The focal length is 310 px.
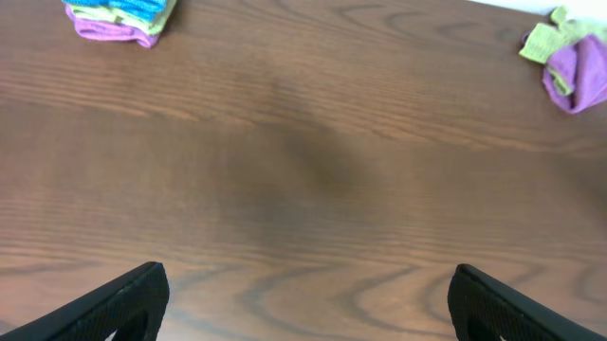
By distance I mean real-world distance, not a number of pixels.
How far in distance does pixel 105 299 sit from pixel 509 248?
0.485 m

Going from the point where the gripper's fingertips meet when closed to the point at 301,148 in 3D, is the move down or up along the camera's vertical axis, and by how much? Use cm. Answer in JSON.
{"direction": "up", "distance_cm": 6.4}

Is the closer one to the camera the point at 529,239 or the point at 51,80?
the point at 51,80

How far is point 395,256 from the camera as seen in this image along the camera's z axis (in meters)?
0.383

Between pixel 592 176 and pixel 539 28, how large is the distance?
0.294m

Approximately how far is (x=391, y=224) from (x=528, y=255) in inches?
8.05

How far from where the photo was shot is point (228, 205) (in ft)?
1.202

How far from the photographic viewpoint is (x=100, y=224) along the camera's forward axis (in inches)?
13.00

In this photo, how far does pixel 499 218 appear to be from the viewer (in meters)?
0.435

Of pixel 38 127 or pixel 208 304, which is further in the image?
pixel 38 127

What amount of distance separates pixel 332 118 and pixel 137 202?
0.892ft

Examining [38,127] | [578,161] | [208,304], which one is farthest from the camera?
[578,161]

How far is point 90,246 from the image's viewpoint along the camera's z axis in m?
0.320

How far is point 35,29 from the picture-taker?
0.404 m

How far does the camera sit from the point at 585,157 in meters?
0.518

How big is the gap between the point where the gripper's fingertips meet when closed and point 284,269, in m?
0.269

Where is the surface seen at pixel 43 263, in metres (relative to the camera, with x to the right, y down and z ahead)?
(-0.264, 0.093, 0.306)

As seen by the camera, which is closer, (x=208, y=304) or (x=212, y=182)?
(x=208, y=304)

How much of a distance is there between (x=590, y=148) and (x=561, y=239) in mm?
204

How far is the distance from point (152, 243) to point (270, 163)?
0.164 metres

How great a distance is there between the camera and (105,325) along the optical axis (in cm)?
6.8

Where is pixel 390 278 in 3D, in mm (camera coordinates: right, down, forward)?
(102, 130, 371)

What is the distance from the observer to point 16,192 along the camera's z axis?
1.066 ft

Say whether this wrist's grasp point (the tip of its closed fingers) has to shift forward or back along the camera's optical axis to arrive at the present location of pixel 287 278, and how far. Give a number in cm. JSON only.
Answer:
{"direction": "forward", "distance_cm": 25.3}

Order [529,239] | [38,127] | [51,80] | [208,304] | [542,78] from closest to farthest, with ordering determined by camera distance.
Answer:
[208,304] < [38,127] < [51,80] < [529,239] < [542,78]

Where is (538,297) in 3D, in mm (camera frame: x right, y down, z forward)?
(304, 167, 399)

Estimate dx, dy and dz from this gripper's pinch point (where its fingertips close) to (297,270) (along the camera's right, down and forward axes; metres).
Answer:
(-0.009, 0.081, 0.258)
